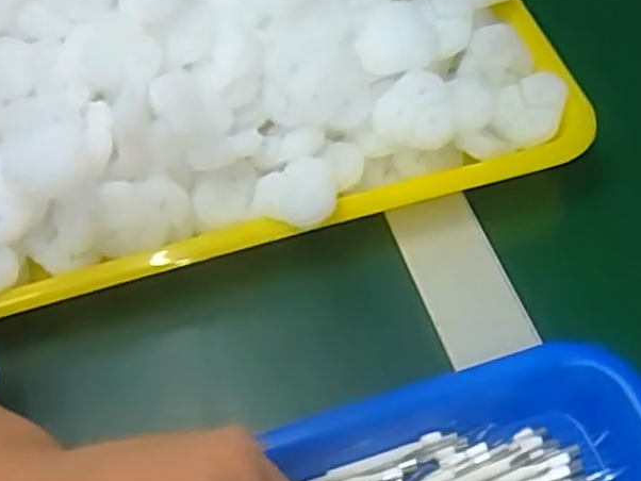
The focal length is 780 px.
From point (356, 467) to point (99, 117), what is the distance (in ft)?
0.635

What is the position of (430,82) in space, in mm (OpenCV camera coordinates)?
(49, -71, 358)

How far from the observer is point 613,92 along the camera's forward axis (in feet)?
4.779

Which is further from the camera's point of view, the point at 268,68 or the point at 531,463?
the point at 268,68

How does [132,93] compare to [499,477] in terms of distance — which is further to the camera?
[132,93]

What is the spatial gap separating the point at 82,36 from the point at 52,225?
0.302 ft

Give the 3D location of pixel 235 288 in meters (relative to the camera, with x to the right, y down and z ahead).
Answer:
(-0.039, 0.022, 0.354)

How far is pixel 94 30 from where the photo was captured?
0.364 meters

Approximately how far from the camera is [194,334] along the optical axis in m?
0.358

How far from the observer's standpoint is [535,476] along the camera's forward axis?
11.58 inches

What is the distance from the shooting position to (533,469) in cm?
29.5

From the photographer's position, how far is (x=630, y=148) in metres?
1.493

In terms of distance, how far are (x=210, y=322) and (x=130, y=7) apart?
15.1 cm

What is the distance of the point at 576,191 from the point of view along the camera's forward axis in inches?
62.07

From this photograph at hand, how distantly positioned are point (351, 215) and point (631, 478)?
0.503 feet

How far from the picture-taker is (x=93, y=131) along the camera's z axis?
0.353 meters

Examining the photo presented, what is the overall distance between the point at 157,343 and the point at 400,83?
0.164 metres

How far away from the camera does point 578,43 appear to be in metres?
1.413

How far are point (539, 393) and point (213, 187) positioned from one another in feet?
0.548

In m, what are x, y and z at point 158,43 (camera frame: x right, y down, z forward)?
(-0.076, -0.091, 0.362)

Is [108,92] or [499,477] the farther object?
[108,92]
